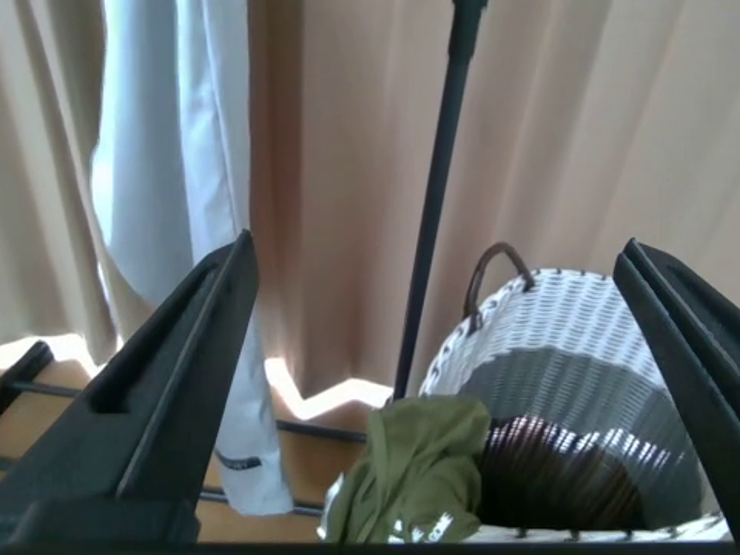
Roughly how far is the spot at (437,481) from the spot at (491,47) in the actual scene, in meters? roughly 0.499 m
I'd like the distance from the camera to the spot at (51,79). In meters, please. roughly 0.683 m
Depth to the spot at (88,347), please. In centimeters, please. roughly 95.0 cm
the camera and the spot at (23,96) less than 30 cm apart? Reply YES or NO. NO
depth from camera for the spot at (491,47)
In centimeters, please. roughly 60.0 cm
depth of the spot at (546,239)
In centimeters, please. roughly 73.6 cm
